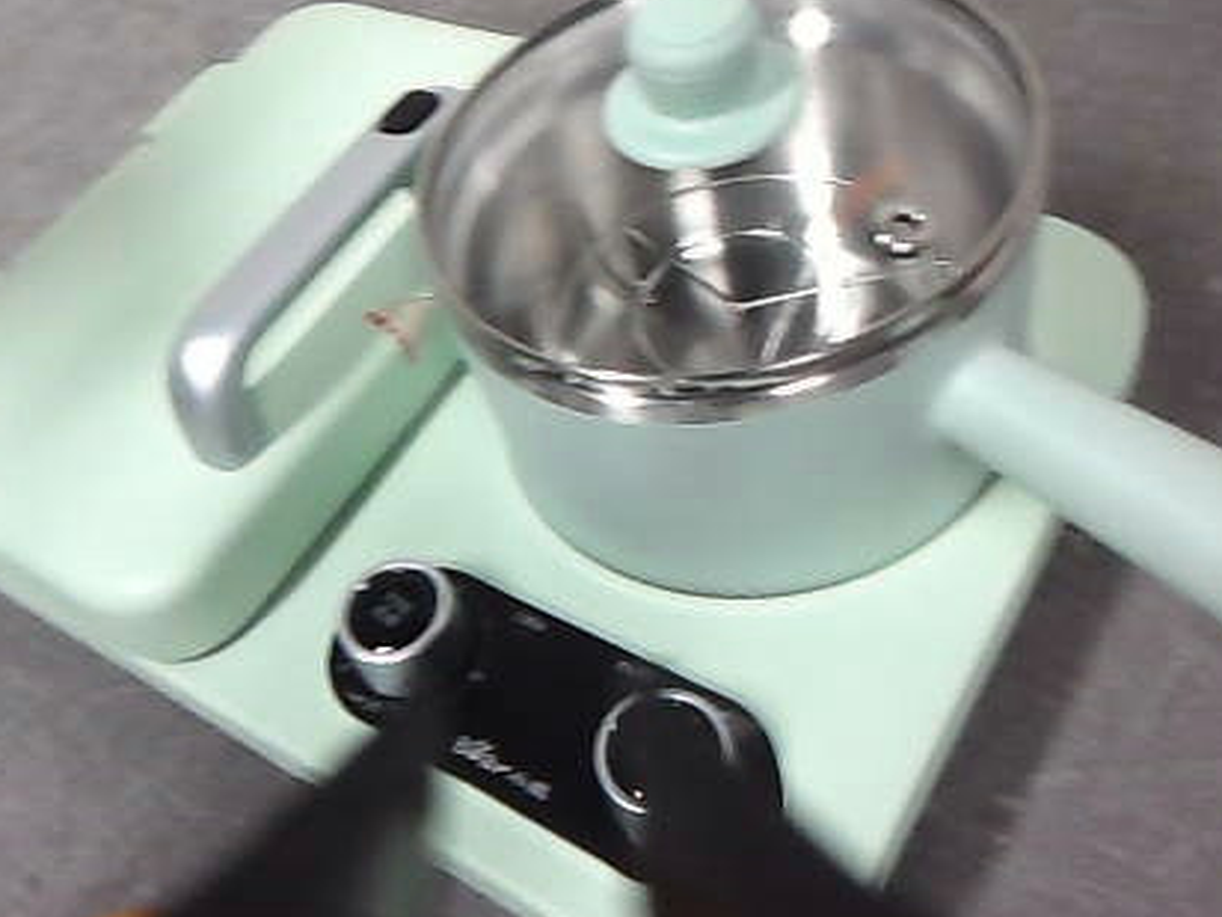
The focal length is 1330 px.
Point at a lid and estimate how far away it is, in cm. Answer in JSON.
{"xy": [745, 173], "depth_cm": 32.0}
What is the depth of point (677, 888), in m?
0.09
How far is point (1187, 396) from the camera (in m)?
0.43
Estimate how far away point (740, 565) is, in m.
0.34
